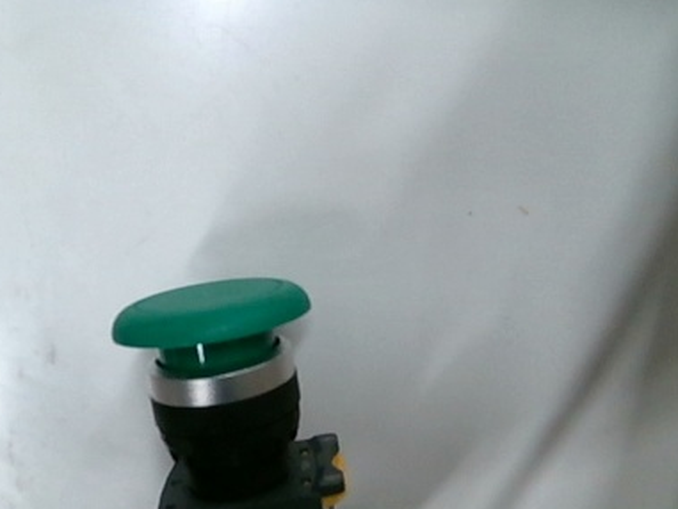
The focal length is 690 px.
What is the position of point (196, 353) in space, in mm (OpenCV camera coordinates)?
(-28, 19, 131)

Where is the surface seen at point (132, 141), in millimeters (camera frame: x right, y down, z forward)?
(-56, -30, 185)

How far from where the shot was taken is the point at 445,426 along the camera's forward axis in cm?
19.8

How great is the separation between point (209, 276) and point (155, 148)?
1.47 inches

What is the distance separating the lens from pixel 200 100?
0.184 metres

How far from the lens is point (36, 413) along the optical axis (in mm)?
194

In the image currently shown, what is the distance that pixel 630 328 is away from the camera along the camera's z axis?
0.642 feet

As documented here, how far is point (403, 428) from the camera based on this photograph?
197 mm

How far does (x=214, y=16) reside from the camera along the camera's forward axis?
18.2cm

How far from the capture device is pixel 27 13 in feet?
0.588

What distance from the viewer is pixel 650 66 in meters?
0.186

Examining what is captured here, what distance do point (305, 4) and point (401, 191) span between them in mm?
54

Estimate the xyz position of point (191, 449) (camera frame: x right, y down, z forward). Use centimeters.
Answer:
(-2.9, 3.9, 13.3)

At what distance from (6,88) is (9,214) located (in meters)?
0.033

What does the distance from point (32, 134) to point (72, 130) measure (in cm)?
1.1

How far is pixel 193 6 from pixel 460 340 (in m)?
0.115

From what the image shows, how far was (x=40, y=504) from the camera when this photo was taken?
0.198 m

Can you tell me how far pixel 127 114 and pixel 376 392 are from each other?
0.103m
